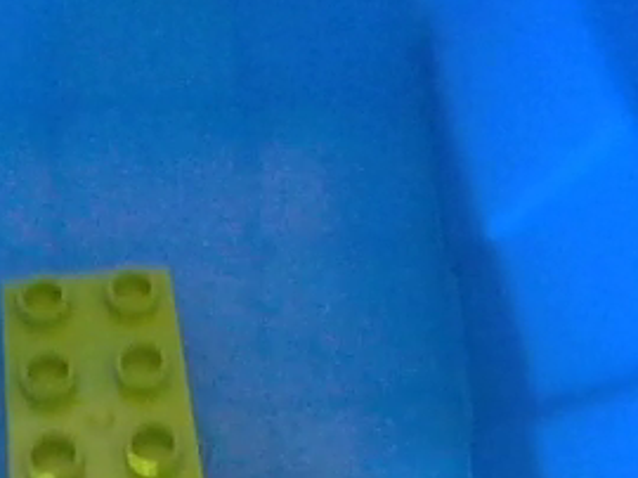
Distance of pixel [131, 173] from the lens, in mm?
roughly 201 millimeters
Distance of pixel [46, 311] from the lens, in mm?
roughly 163 millimeters
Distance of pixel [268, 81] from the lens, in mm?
roughly 214 millimeters
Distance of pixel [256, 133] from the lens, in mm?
roughly 210 millimeters
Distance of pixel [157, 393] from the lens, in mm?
roughly 158 millimeters
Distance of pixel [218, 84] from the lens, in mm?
roughly 212 millimeters
